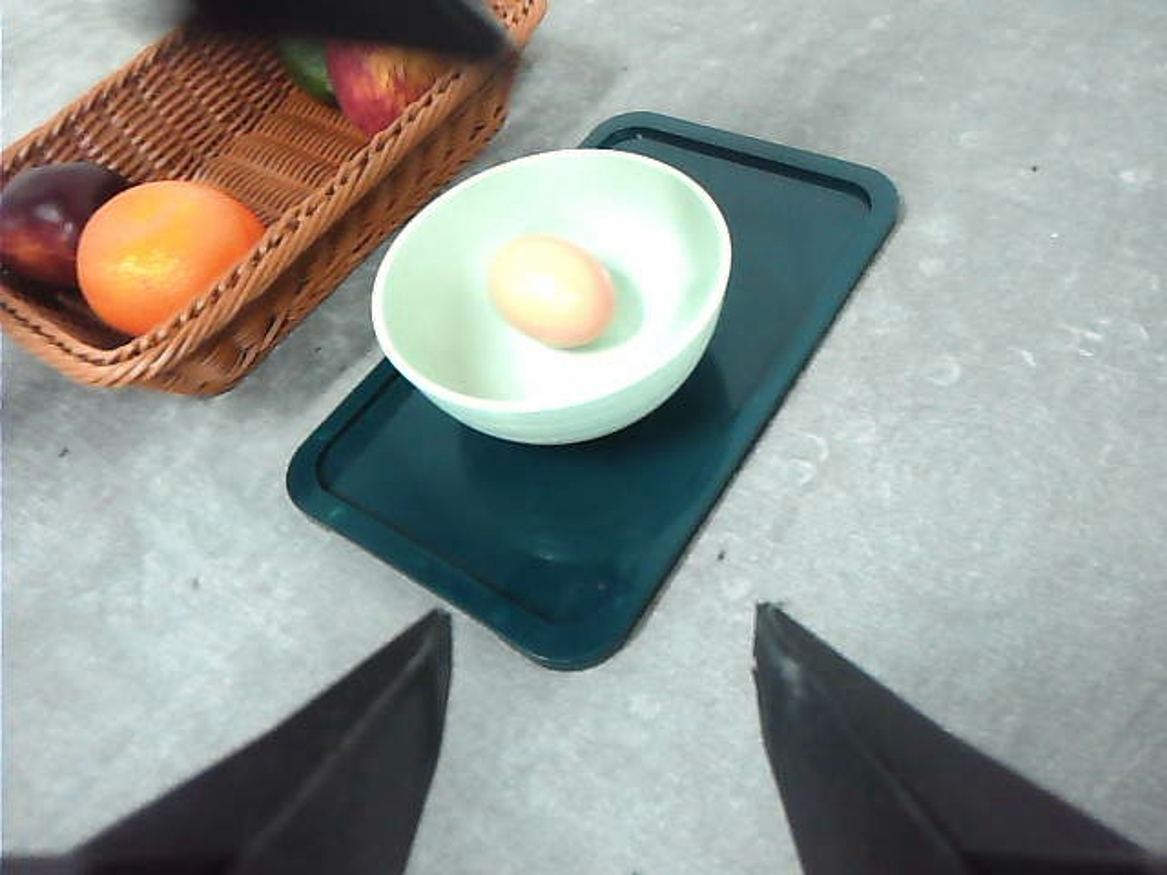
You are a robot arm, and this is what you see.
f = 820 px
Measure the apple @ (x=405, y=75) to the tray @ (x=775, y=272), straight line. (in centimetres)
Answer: 19.8 cm.
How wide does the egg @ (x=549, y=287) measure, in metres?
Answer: 0.058 m.
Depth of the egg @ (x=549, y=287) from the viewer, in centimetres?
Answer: 32.8 cm.
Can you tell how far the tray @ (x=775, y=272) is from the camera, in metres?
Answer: 0.364 m.
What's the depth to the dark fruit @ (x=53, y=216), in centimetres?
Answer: 36.5 cm.
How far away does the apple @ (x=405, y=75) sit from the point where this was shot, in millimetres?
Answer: 392 mm.
